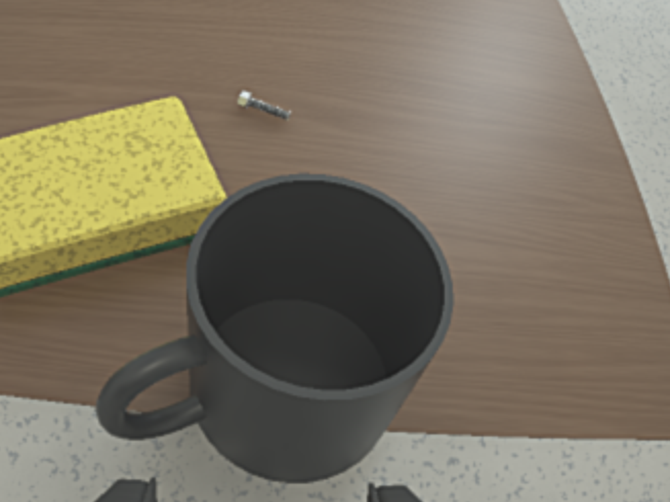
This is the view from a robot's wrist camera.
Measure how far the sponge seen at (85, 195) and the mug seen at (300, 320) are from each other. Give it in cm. 10.8cm
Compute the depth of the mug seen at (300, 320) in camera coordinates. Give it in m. 0.286m
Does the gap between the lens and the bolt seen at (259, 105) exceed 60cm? no
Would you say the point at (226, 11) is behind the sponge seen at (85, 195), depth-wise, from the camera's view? yes
